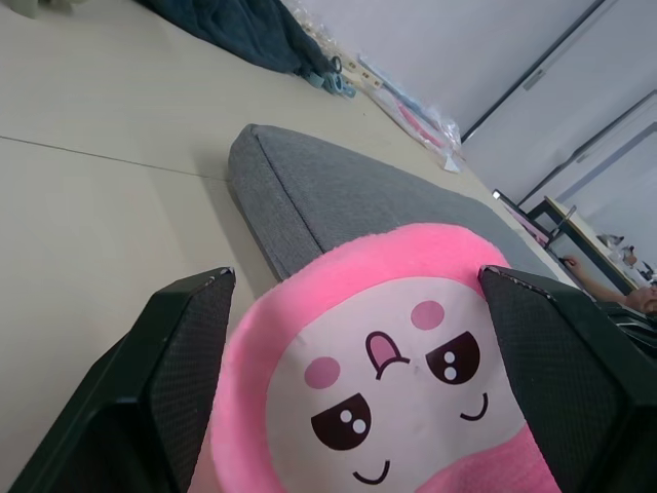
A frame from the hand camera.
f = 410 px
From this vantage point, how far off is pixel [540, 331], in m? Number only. 0.076
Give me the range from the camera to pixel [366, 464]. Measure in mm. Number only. 95
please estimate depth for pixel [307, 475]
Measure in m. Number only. 0.093
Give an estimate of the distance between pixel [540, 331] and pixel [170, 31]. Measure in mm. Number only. 386
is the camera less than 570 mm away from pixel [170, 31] Yes
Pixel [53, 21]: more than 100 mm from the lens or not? Yes
